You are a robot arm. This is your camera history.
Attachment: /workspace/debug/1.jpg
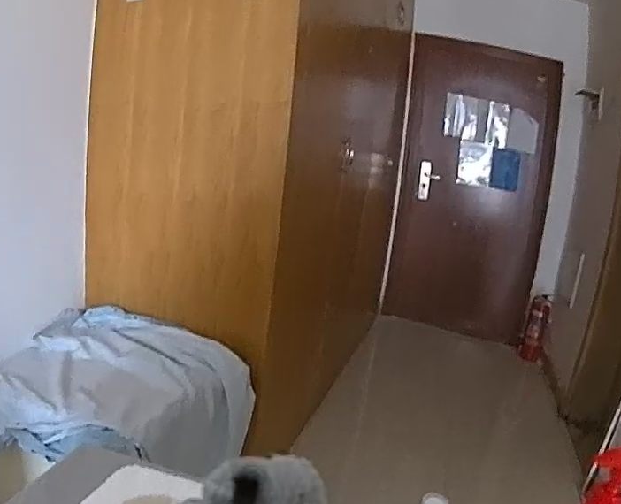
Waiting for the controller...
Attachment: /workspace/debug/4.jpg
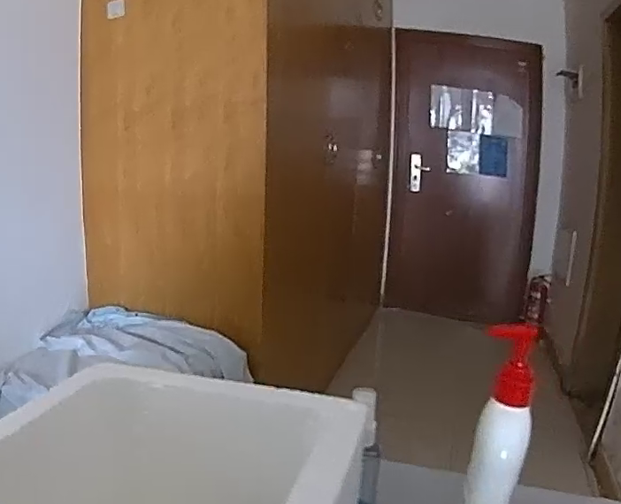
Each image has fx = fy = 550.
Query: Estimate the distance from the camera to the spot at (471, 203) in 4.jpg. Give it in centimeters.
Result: 362 cm
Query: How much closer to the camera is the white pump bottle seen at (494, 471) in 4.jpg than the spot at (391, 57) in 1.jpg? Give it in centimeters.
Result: 241 cm
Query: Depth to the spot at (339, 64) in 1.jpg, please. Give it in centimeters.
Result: 167 cm
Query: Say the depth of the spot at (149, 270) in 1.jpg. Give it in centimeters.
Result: 144 cm
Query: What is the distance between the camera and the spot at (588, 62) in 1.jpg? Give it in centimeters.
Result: 315 cm
